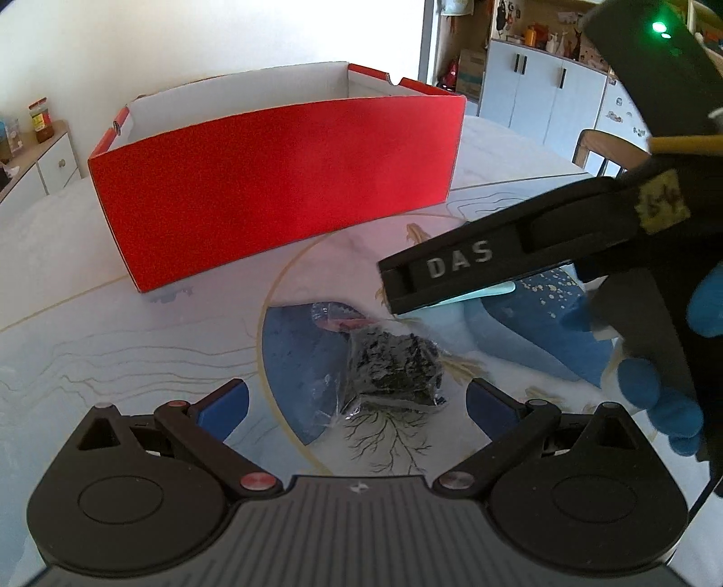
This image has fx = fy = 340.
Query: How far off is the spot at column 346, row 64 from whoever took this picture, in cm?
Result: Approx. 34.5 centimeters
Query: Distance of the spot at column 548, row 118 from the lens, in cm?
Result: Approx. 171.1 centimeters
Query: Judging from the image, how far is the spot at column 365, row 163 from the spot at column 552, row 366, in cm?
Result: Approx. 18.7 centimeters
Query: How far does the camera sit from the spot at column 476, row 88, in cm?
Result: Approx. 212.7 centimeters
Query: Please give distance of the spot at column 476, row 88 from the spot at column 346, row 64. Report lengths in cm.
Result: Approx. 242.5 centimeters
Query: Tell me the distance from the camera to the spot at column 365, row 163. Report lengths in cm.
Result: Approx. 23.1 centimeters
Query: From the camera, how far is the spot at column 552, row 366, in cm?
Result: Approx. 18.1 centimeters
